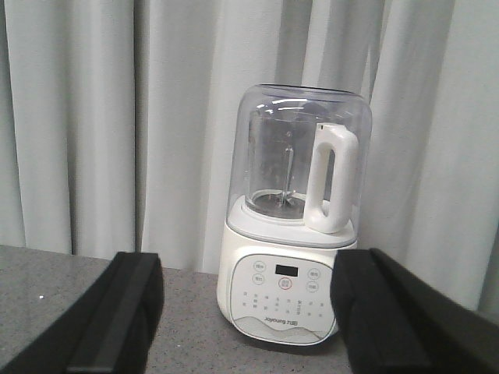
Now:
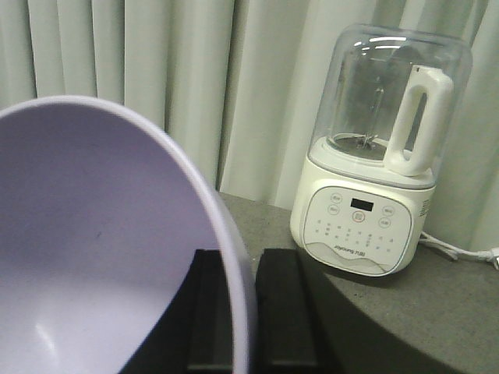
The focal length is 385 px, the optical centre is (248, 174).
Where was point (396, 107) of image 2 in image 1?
[308, 164]
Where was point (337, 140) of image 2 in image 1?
[255, 200]
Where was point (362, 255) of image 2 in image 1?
[295, 324]
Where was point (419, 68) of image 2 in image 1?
[323, 125]
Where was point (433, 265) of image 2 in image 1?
hidden
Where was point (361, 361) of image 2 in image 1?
on the gripper
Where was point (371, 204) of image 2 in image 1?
[296, 269]
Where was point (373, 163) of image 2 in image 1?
[293, 222]
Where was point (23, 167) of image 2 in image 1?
out of view
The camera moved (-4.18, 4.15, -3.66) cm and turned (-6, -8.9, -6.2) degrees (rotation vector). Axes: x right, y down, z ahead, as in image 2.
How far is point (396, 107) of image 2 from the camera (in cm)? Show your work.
Same point in image 1: (308, 164)
Lens distortion: small
Corrected for the turn = (308, 164) rotated by (6, 8.9, 6.2) degrees = (375, 132)
Parallax in y = 132 - 107 = 25 px
Pixels from centre = 132 - 174 = -42 px
Depth = (focal length · move down - pixels from centre · move ahead) / parallax = (385 · 4.15 - (-42) · (-3.66)) / 25 = (1597.75 - 153.72) / 25 = 1444.03 / 25 = 57.8 cm
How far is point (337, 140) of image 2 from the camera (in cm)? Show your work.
Same point in image 1: (255, 200)
Lens distortion: small
Corrected for the turn = (255, 200) rotated by (6, 8.9, 6.2) degrees = (315, 164)
Parallax in y = 164 - 140 = 24 px
Pixels from centre = 164 - 174 = -10 px
Depth = (focal length · move down - pixels from centre · move ahead) / parallax = (385 · 4.15 - (-10) · (-3.66)) / 24 = (1597.75 - 36.6) / 24 = 1561.15 / 24 = 65.0 cm
